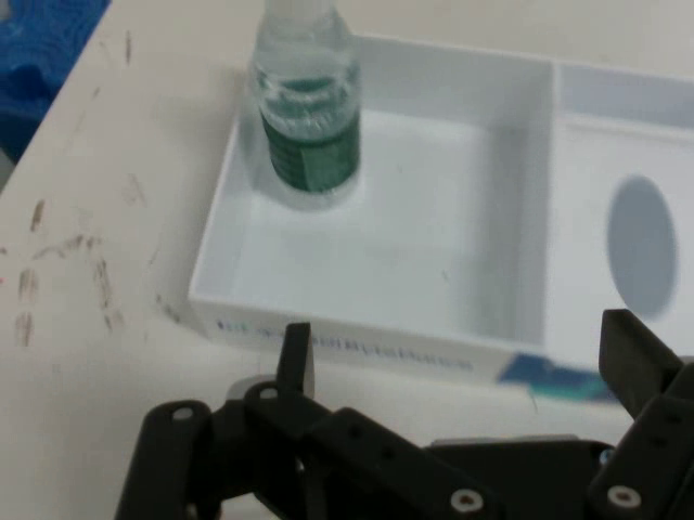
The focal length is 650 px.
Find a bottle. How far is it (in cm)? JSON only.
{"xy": [307, 78], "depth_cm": 34.1}
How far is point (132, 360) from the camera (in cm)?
41.7
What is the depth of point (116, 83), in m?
0.509
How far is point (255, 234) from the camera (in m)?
0.453
